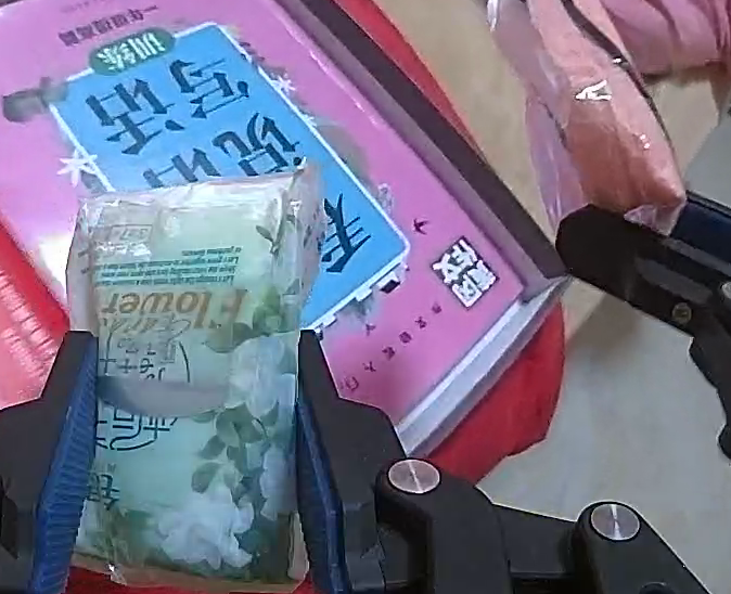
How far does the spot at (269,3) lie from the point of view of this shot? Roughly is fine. Approx. 376 mm.
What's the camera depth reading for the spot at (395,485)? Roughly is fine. Approx. 85 mm.
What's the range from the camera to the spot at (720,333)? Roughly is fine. Approx. 130 mm.
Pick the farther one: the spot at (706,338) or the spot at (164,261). The spot at (706,338).
